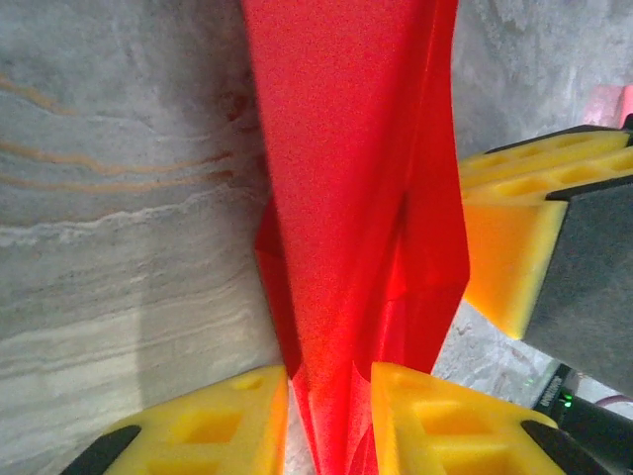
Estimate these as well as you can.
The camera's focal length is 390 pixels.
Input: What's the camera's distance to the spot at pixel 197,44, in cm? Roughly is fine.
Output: It's 6 cm away.
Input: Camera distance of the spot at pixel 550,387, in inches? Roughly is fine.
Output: About 14 in from the camera.
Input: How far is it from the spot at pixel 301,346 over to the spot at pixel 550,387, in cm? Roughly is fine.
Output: About 35 cm, straight-line.
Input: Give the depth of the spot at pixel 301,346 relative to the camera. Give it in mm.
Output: I'd say 94 mm.
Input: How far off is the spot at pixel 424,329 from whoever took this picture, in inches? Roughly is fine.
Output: About 4 in from the camera.
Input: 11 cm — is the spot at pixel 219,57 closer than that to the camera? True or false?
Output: True.
